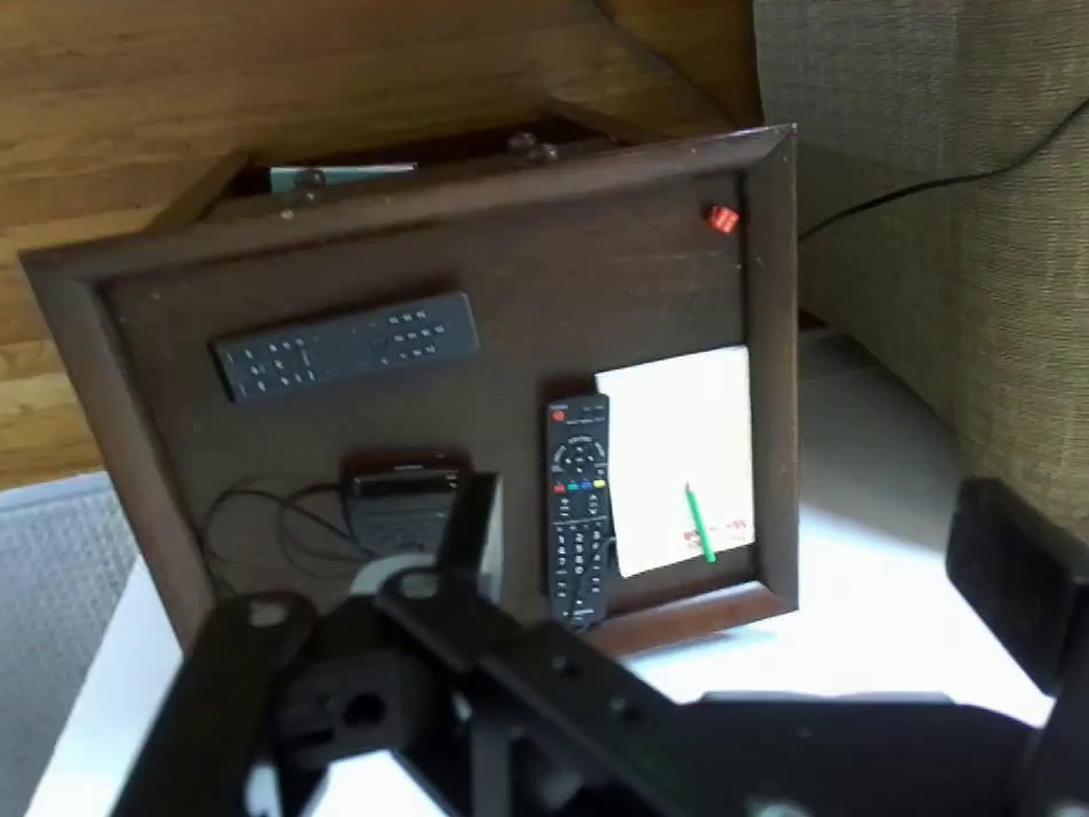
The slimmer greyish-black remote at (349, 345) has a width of 5 cm.
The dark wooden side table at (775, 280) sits 64 cm from the camera.
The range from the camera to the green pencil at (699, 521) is 71 cm.
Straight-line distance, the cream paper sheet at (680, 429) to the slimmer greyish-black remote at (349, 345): 27 cm.
